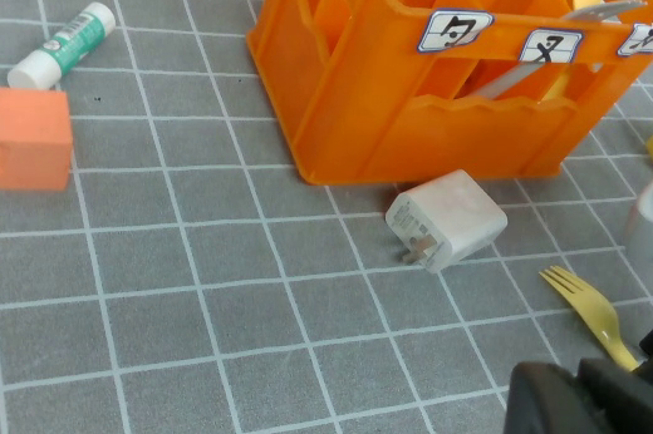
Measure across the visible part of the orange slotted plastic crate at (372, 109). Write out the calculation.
Physical size ≈ 21.1 cm
Edge pixels: (250, 49), (617, 49)
Size in the image = 617 - 250 = 367 px
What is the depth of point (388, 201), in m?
0.443
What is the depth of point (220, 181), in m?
0.413
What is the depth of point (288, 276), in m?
0.387
